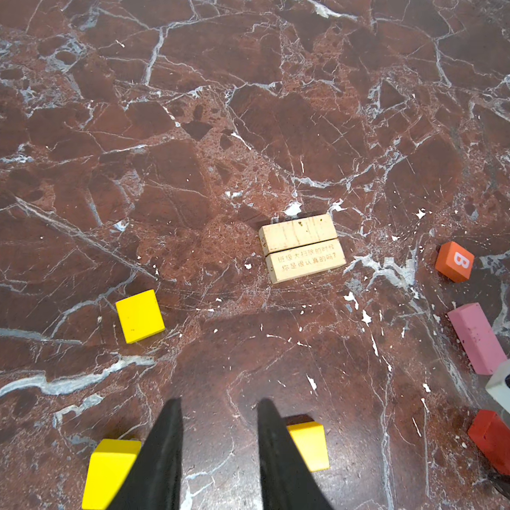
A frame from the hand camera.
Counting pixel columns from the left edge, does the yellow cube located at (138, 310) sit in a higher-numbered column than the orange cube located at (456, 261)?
no
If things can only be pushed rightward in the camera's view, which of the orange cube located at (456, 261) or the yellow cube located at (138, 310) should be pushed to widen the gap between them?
the orange cube
